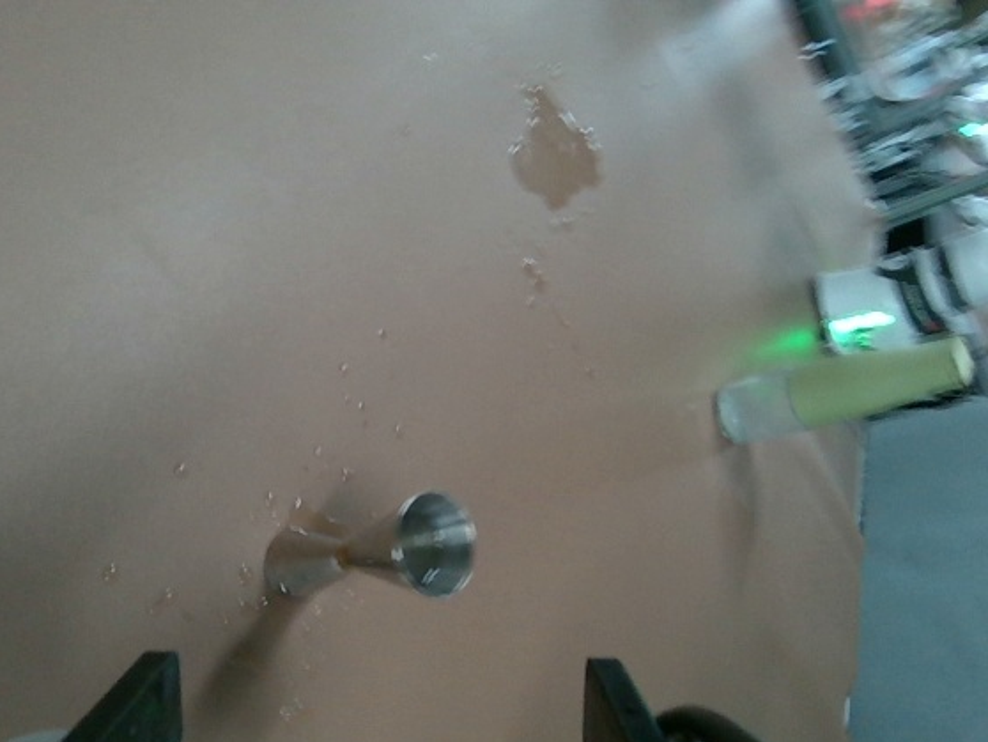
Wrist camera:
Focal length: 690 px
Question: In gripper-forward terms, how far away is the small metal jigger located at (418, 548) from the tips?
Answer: 15.4 cm

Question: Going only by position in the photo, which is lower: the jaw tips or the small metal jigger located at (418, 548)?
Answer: the jaw tips

